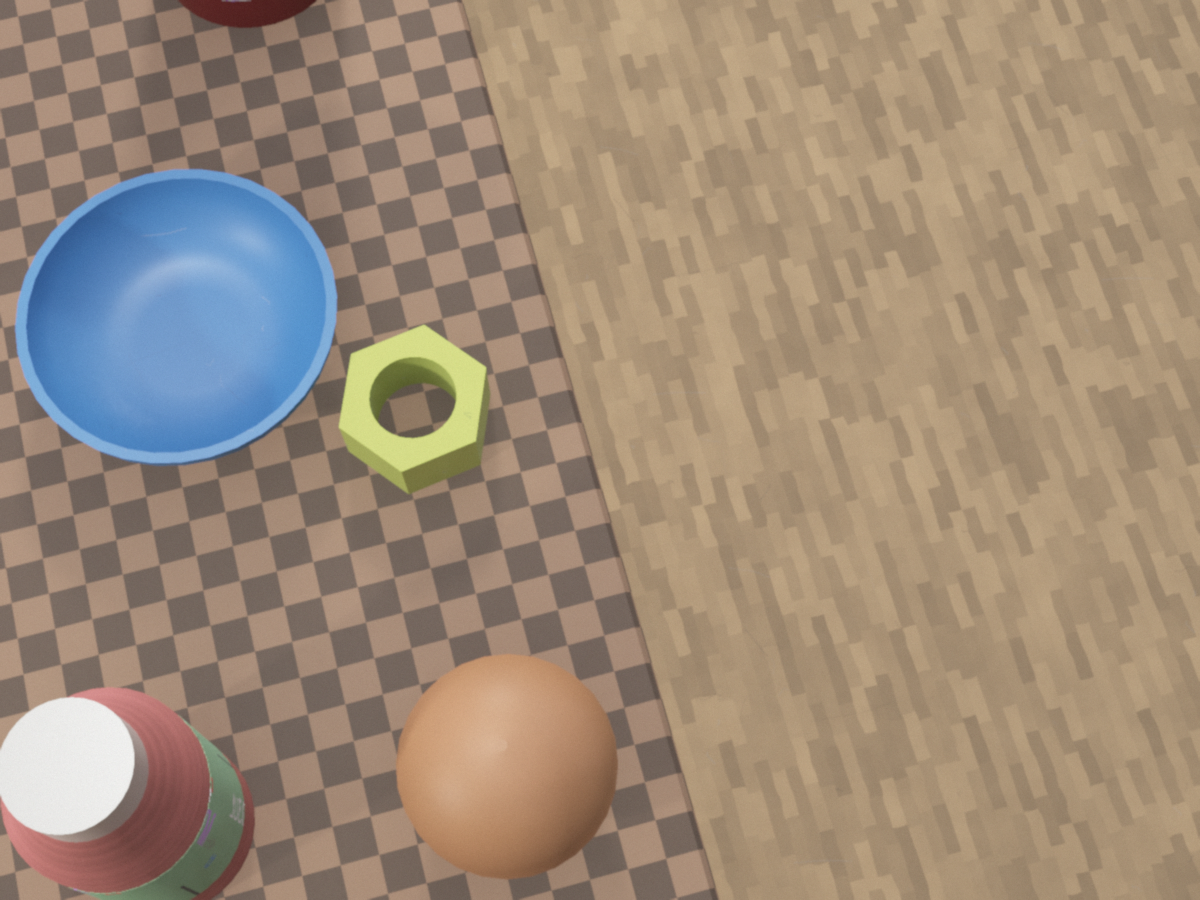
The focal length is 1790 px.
Give me the depth of the nut located at (x=397, y=372). In mm, please. Format: JSON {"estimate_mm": 514}
Estimate how far from the lens the ball located at (x=507, y=766) is. In mm, please. Format: JSON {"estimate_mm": 431}
how far apart the bowl located at (x=176, y=317) and the ball located at (x=507, y=766)
In mm, please. Format: JSON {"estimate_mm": 182}
